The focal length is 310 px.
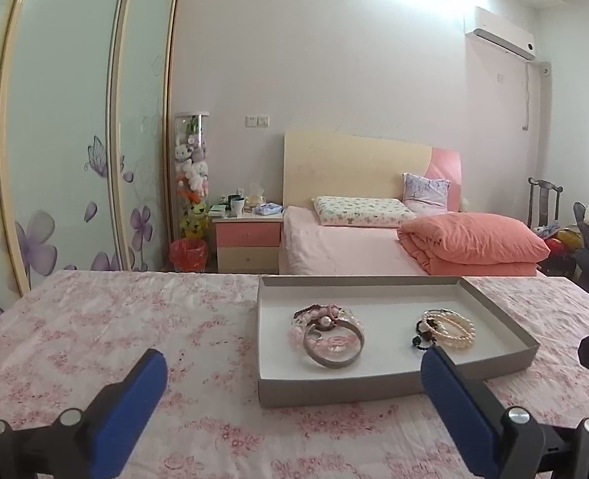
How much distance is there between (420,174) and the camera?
2326mm

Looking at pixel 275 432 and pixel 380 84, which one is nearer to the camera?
pixel 275 432

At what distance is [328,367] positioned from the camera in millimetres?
298

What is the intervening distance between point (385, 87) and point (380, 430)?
2489 millimetres

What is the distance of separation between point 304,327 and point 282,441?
0.17 meters

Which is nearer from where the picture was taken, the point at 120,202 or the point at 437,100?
the point at 120,202

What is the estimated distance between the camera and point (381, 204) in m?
2.14

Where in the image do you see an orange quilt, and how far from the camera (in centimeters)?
(472, 239), 120.9 centimeters

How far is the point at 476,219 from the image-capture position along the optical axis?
52.76 inches

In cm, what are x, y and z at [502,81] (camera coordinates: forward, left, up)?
(220.0, -198.8, 158.1)

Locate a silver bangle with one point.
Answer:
(332, 346)

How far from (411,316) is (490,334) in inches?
4.73

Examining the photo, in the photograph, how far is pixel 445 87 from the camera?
2.21 m

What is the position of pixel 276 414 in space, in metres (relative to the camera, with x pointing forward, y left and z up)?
(0.237, 0.016, -0.151)

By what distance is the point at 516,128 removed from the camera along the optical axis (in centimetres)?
234.7

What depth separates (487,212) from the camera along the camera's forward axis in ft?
8.42

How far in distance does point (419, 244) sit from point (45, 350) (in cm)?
156.1

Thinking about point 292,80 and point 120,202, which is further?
point 292,80

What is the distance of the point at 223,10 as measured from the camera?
1.89 meters

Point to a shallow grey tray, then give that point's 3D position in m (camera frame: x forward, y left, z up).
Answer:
(346, 391), at (0.243, -0.045, -0.131)
